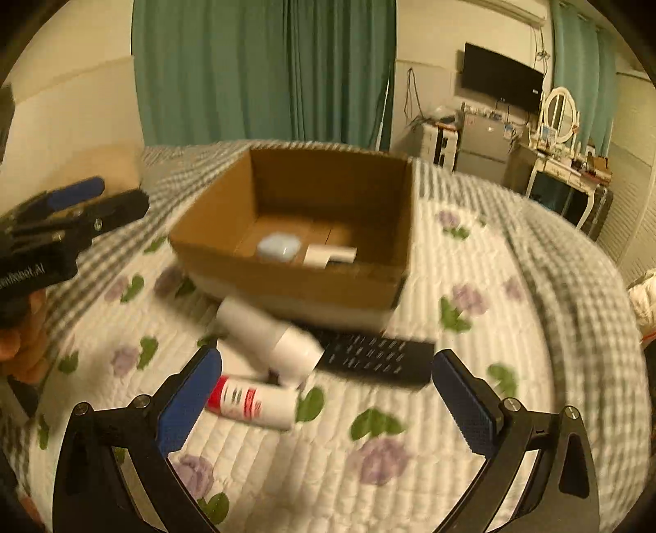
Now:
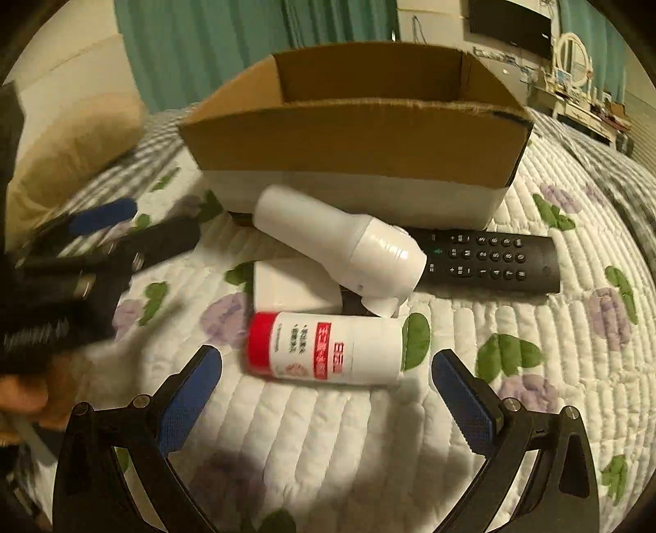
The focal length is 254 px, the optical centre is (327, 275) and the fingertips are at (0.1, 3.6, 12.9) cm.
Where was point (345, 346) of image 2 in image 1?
[262, 404]
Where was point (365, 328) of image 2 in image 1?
[275, 394]
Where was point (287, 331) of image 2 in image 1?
[231, 389]
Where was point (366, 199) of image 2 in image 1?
[293, 309]
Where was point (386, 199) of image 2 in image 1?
[307, 311]
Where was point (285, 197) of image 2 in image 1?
[236, 306]
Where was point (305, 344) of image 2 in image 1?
[240, 399]
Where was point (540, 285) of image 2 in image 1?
[413, 379]
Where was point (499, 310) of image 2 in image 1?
[379, 391]
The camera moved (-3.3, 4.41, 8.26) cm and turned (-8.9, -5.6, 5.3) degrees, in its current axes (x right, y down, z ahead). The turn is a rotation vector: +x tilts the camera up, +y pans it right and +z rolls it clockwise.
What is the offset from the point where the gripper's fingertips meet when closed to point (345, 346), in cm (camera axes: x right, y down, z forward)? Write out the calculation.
Match in image 1: (262, 404)
Lens distortion: too large to triangulate
Depth by eye ≈ 11.2 cm
Right of the camera = (x − centre x) × depth ÷ focal length = (345 − 327) × 11.2 ÷ 254 = 0.8 cm
Down from the camera = (y − centre y) × depth ÷ focal length = (346 − 275) × 11.2 ÷ 254 = 3.1 cm
From the fingertips = (right, down, depth) − fingertips = (0.8, 3.1, 11.2) − (0.1, 3.6, 12.9) = (0.7, -0.5, -1.7) cm
Would the fingertips close on that exact spot? yes
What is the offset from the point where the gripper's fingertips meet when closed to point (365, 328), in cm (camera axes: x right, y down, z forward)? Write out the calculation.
Match in image 1: (275, 394)
Lens distortion: too large to triangulate
Depth by eye ≈ 11.6 cm
Right of the camera = (x − centre x) × depth ÷ focal length = (365 − 327) × 11.6 ÷ 254 = 1.7 cm
Down from the camera = (y − centre y) × depth ÷ focal length = (328 − 275) × 11.6 ÷ 254 = 2.4 cm
From the fingertips = (right, down, depth) − fingertips = (1.7, 2.4, 11.6) − (0.1, 3.6, 12.9) = (1.6, -1.2, -1.3) cm
Would the fingertips close on that exact spot? maybe
